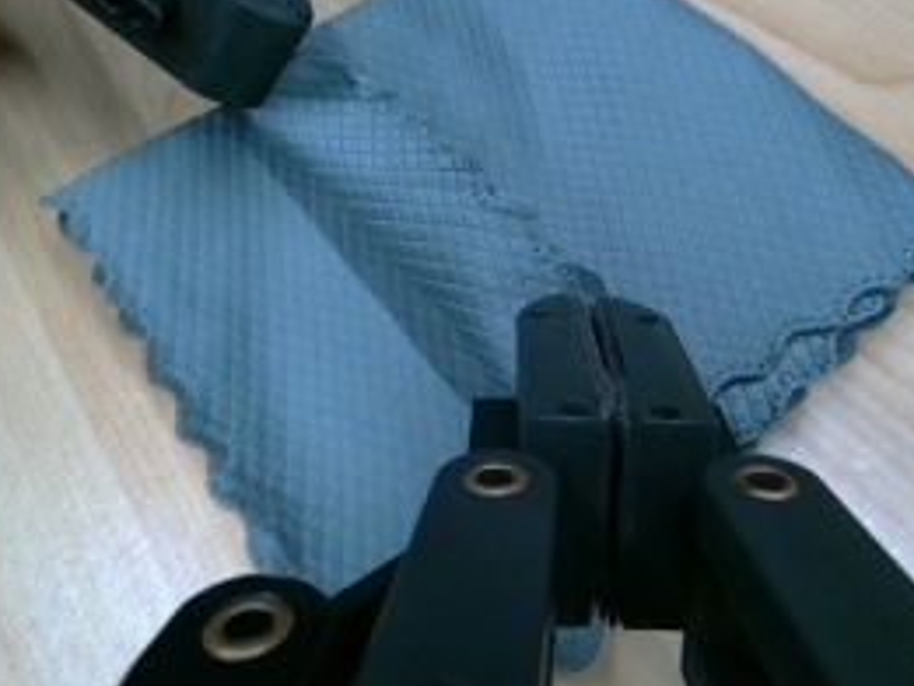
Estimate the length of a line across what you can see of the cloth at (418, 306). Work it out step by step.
Actual size ≈ 12.5 cm
Edge pixels: (200, 445), (786, 75)
Apparent size = √((786 - 200)² + (445 - 75)²) = 693 px
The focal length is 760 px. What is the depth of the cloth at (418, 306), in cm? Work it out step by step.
Depth = focal length · actual size / apparent size = 760 · 12.5 / 693 = 13.7 cm
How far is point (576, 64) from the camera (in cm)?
15.6
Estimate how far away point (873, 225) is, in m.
0.128
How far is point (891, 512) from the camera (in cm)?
11.5
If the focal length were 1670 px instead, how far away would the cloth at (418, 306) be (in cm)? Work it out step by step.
Depth = focal length · actual size / apparent size = 1670 · 12.5 / 693 = 30.1 cm
